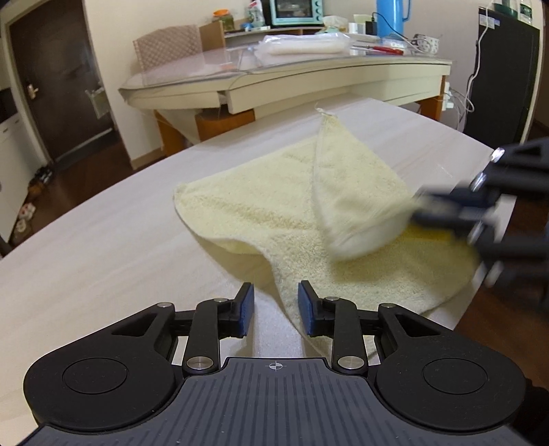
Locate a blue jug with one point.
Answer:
[390, 17]

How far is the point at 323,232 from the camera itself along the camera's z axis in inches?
8.08

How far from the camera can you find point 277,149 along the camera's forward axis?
32.8 centimetres

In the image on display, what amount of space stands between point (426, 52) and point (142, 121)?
5.753 ft

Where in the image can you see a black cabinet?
[501, 68]

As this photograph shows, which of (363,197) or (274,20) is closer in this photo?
(363,197)

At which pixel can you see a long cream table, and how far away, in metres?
[309,78], 0.406 metres

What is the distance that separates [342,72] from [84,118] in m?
3.11

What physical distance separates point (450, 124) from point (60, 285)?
1435 mm

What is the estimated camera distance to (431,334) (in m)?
0.07

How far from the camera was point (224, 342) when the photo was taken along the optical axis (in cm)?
15.2

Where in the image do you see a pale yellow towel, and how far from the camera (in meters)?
[274,209], 0.231 meters

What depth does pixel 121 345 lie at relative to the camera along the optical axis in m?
0.06

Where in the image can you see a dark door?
(51, 85)

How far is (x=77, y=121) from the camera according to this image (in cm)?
217.0

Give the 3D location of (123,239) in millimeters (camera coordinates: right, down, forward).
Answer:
(-157, 13, 234)

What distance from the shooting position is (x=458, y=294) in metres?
0.15

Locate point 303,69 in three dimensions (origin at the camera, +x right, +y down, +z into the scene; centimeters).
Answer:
(5.0, -27.2, 38.5)

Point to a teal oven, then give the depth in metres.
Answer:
[296, 11], 1.364 metres

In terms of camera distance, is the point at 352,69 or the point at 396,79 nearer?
the point at 352,69

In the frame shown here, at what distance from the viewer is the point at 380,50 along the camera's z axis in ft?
1.74

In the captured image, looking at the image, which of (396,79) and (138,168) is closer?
(396,79)

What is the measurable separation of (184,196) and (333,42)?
451 mm
